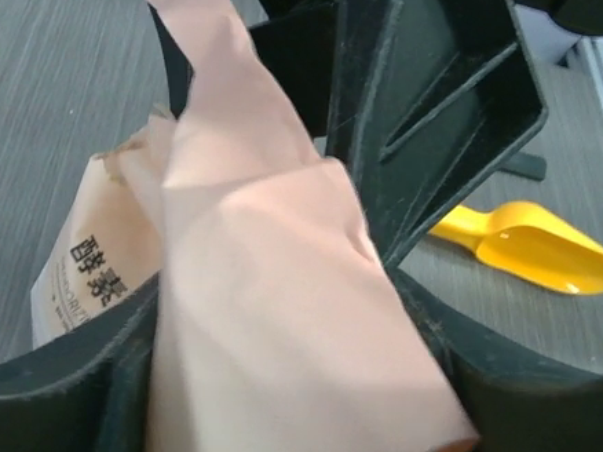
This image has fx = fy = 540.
Question: How far off is point (196, 385) from whoever took this picture in meters? Answer in JSON.
Answer: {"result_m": 0.08}

Question: Report the depth value at point (298, 106). I need it in meters. Answer in JSON.
Answer: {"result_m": 0.20}

Question: distance camera point (588, 291)
I need it in meters. Answer in JSON.
Answer: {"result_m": 0.44}

Question: Checking: how far is point (366, 434) from my camera right now in meters? Answer in JSON.
Answer: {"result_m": 0.08}

Question: closest to cam between point (415, 69) and point (449, 244)? Answer in JSON.
Answer: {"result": "point (415, 69)"}

Question: please estimate depth for point (511, 22)
I need it in meters. Answer in JSON.
Answer: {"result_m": 0.13}

